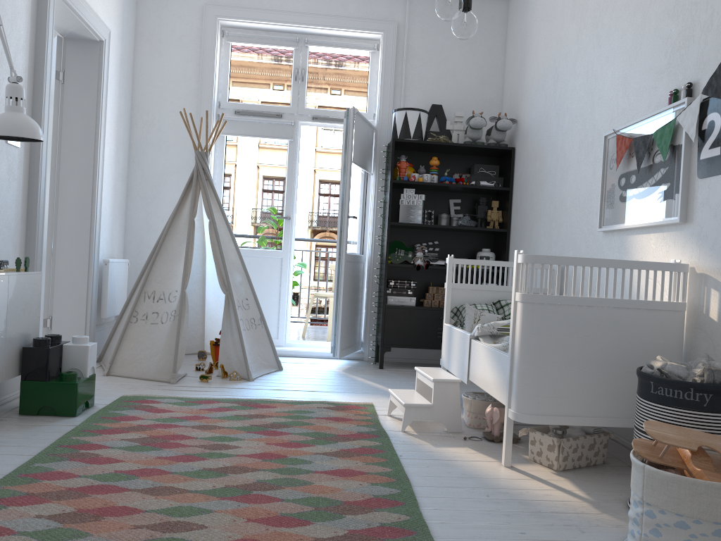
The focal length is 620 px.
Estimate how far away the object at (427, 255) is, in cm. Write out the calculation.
Endpoints: (412, 261), (439, 261)
True size ≈ 21.4 cm
Size in the image = 439 − 412 = 27 px
Distance = focal length × true size / size in the image = 620 × 21.4 / 27 = 491.4 cm
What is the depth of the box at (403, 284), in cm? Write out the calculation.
Endpoints: (387, 283), (416, 285)
True size ≈ 21.8 cm
Size in the image = √((416 − 387)² + (285 − 283)²) = 29 px
Distance = focal length × true size / size in the image = 620 × 21.8 / 29 = 466.1 cm
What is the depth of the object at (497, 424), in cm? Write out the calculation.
Endpoints: (492, 402), (512, 443)
True size ≈ 20.3 cm
Size in the image = √((512 − 492)² + (443 − 402)²) = 46 px
Distance = focal length × true size / size in the image = 620 × 20.3 / 46 = 273.6 cm
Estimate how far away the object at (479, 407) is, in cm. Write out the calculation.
Endpoints: (462, 406), (504, 406)
True size ≈ 20.3 cm
Size in the image = 504 − 462 = 42 px
Distance = focal length × true size / size in the image = 620 × 20.3 / 42 = 299.7 cm
